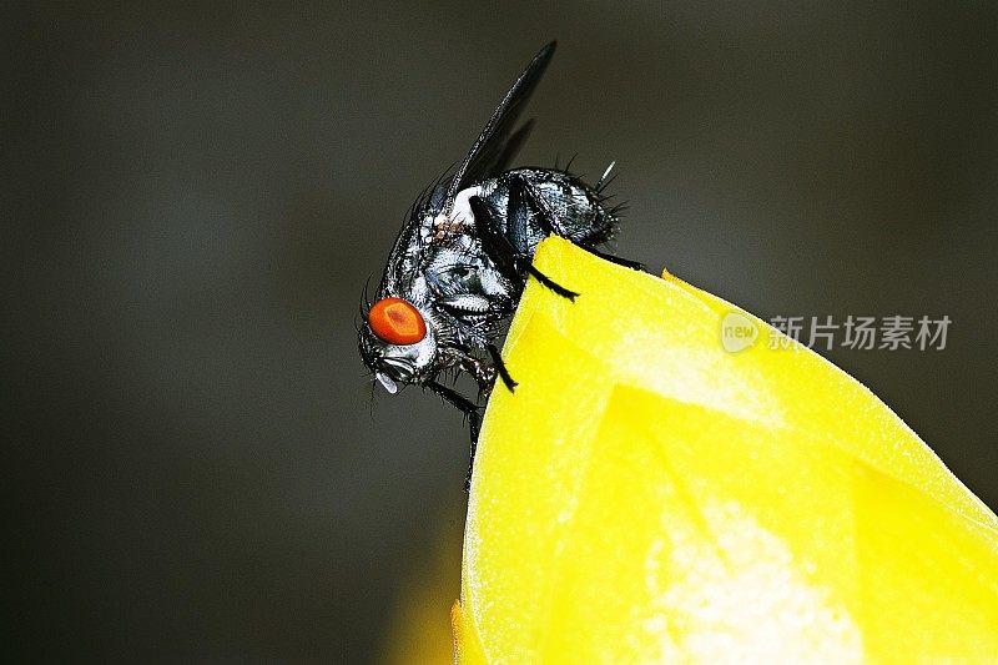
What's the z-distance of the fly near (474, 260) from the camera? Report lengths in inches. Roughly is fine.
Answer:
2 in, roughly.
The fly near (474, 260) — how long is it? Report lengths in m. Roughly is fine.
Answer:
0.01 m end to end.
